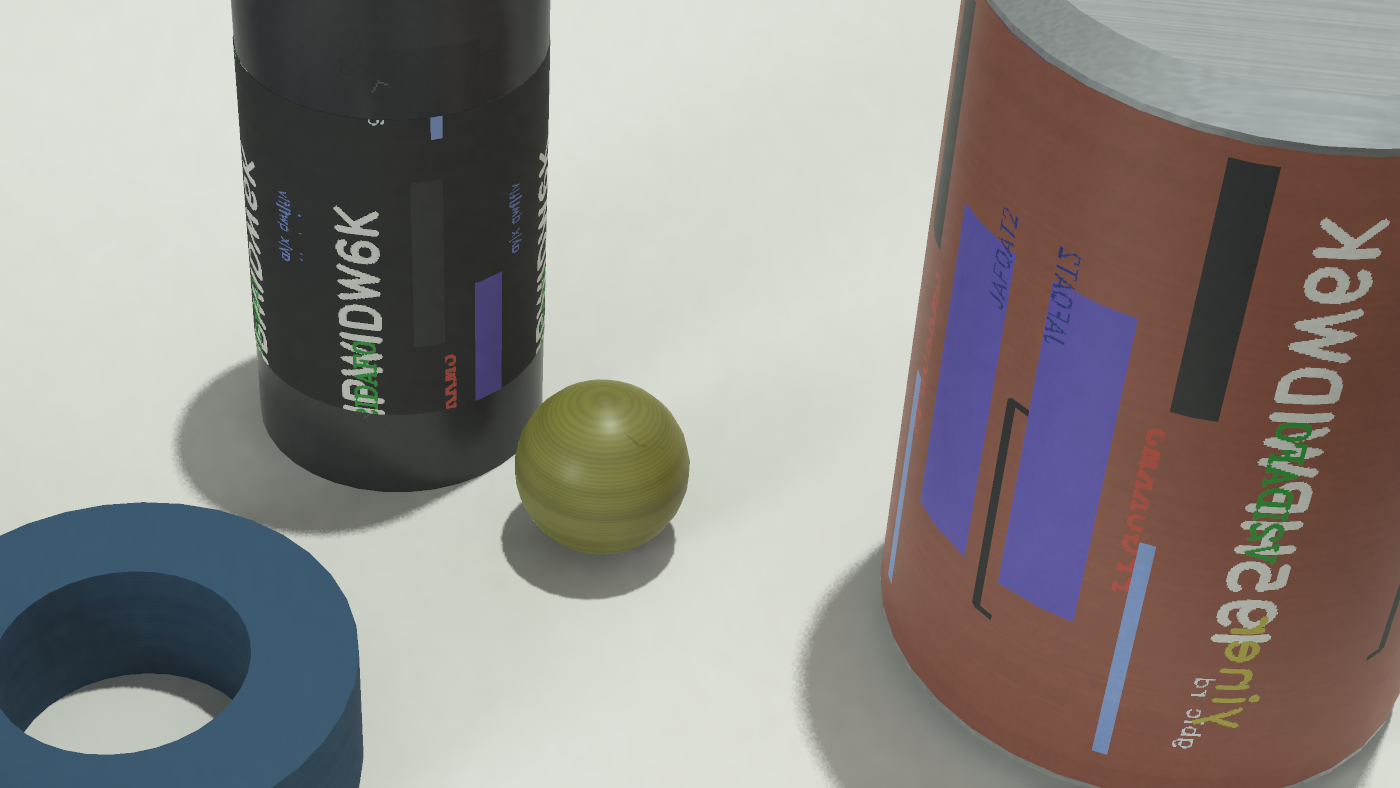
Q: distance between the ball at (x=602, y=466) and the spot at (x=639, y=313)? Use cm. No need to be exact.
roughly 7 centimetres
Q: distance between the spot at (x=1038, y=143) and the spot at (x=1278, y=585)? Use cm. No need to be exact.
roughly 6 centimetres
Q: distance between the spot at (x=1353, y=365) and the spot at (x=1387, y=138)? Use cm. No need to be exact.
roughly 3 centimetres
Q: distance between the spot at (x=996, y=506) and the spot at (x=319, y=165)? Use cm. No need to be exact.
roughly 10 centimetres
Which one's further back, the spot at (x=639, y=313) or the spot at (x=319, y=165)?
the spot at (x=639, y=313)
The ball at (x=602, y=466): more than 50 centimetres from the lens or not?
nope
What depth does the camera see the spot at (x=1038, y=143) at? Use cm. No need to be exact.
roughly 27 centimetres
Is the spot at (x=996, y=506) more distant from the camera than 50 centimetres?
nope
